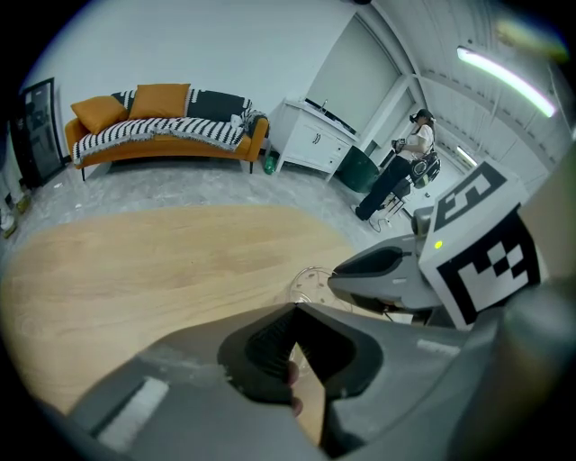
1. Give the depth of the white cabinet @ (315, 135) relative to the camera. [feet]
4.2
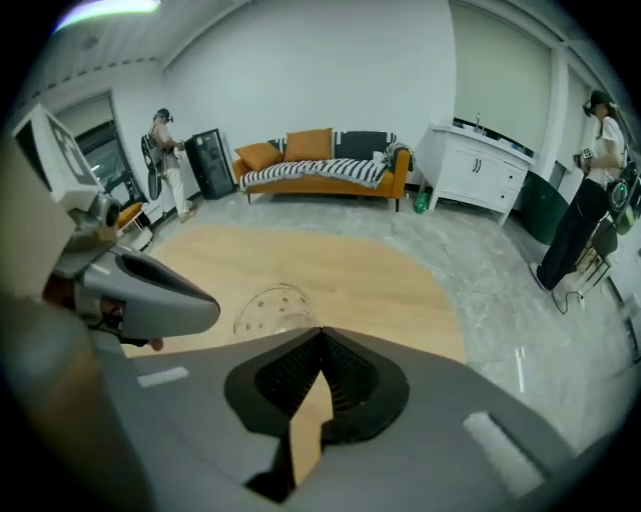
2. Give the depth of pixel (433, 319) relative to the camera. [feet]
0.6
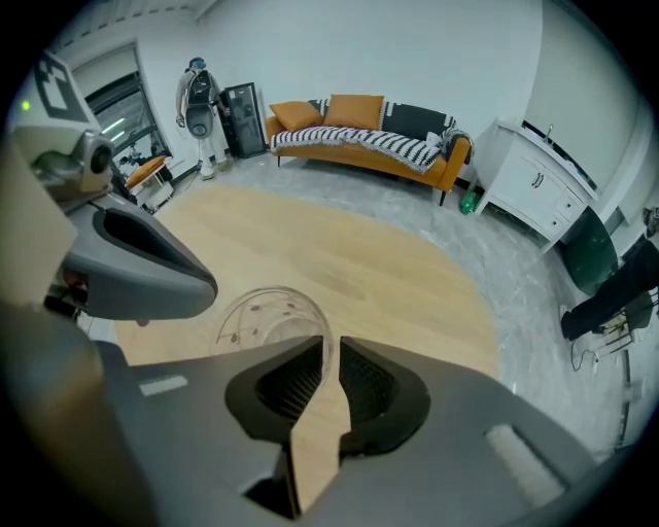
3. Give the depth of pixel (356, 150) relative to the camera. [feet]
3.2
